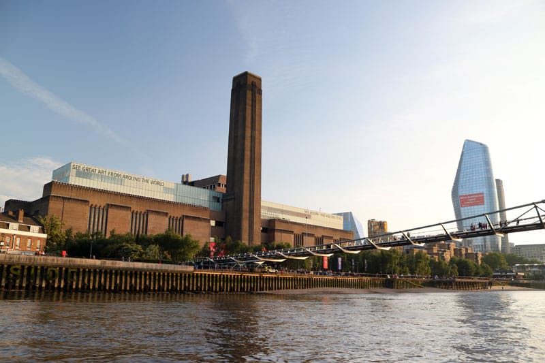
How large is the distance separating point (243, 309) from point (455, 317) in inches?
859

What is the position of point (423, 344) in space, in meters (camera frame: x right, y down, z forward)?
(8.95, 9.70, 27.45)

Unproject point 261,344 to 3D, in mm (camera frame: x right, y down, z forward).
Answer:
(-585, 9065, 25656)

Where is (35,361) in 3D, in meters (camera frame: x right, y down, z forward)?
(-9.91, 7.53, 19.31)

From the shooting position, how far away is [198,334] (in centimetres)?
2908

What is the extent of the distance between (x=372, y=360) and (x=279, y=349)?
16.6ft

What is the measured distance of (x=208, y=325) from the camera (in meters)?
33.7

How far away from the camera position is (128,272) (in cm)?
7356

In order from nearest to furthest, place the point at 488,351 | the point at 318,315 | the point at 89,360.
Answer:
1. the point at 89,360
2. the point at 488,351
3. the point at 318,315

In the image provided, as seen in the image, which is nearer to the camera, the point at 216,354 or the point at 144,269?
the point at 216,354

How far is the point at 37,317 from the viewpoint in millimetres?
33656

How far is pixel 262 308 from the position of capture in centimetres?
5094

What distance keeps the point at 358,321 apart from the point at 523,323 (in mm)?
15632

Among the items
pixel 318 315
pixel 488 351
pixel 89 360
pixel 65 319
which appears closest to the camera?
pixel 89 360

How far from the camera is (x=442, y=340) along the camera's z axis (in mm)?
29672

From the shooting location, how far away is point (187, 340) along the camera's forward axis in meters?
26.6

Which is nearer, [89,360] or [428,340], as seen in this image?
[89,360]

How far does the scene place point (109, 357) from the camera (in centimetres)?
2064

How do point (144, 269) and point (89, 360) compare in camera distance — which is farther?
point (144, 269)

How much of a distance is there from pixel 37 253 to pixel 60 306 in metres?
39.0

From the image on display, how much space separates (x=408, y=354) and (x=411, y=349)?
78.2 inches

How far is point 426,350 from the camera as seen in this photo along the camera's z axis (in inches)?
1003

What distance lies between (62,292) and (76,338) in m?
43.3
